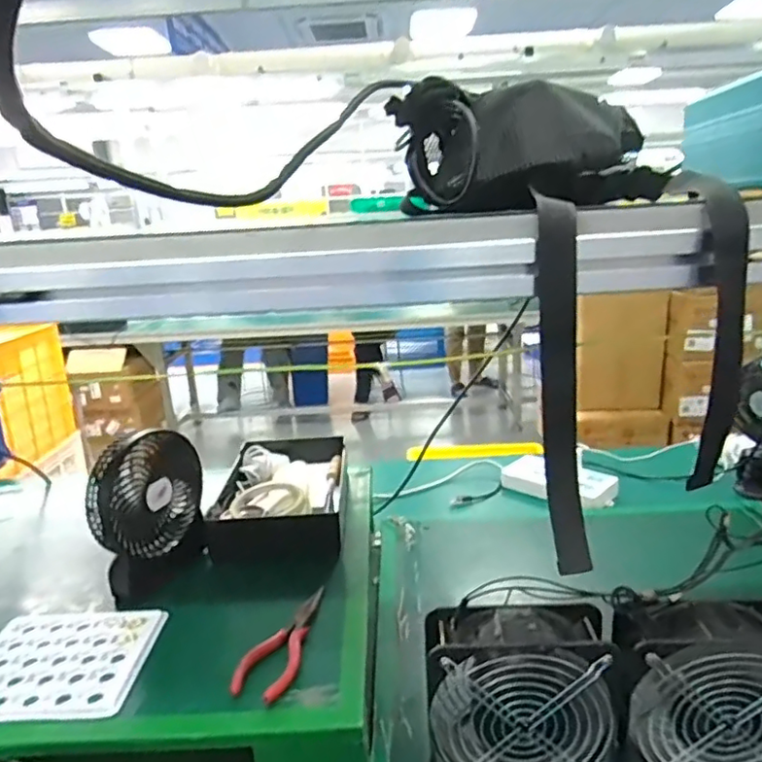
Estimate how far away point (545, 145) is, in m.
0.45
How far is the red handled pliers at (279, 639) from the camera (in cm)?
57.5
